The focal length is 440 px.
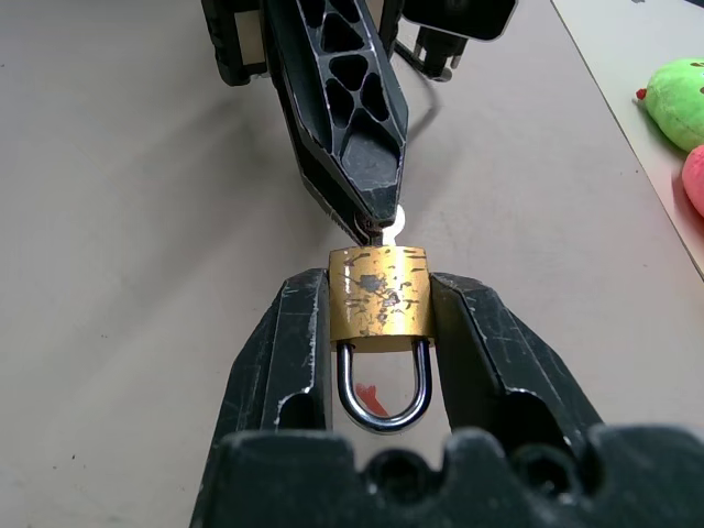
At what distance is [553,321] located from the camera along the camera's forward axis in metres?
0.214

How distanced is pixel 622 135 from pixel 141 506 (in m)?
0.348

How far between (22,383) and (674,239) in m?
0.337

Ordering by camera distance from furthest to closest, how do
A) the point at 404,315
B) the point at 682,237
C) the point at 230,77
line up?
the point at 682,237
the point at 230,77
the point at 404,315

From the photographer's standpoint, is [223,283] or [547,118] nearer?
[223,283]

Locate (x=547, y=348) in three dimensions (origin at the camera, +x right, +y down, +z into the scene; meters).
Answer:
(0.033, 0.014, 0.071)

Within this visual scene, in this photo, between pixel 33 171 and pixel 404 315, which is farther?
pixel 33 171

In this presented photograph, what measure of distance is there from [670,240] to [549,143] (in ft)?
0.310

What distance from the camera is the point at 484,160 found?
0.831 ft

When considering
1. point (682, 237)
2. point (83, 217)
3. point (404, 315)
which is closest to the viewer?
point (404, 315)

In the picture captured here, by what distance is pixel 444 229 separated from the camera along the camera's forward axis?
0.224 metres

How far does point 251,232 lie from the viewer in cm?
19.4

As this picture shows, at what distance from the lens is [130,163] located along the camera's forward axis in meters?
0.195

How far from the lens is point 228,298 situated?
6.85 inches

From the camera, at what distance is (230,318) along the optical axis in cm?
17.0

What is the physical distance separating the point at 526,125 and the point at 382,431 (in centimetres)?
24.8

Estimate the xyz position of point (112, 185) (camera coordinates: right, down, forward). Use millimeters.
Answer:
(-101, -33, 186)

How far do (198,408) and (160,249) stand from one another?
0.067m

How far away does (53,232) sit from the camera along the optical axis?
0.166 metres

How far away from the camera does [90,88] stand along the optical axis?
0.211 metres

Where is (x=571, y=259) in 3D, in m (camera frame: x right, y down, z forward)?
(0.124, -0.002, 0.235)

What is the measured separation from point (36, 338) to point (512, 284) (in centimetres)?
20.4

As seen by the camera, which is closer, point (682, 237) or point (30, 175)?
point (30, 175)
